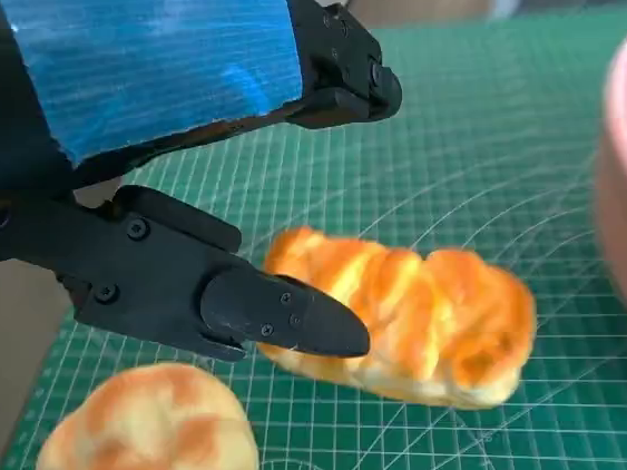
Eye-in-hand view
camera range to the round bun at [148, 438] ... 0.142 m.
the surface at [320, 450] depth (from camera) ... 0.178 m.
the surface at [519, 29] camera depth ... 0.328 m.
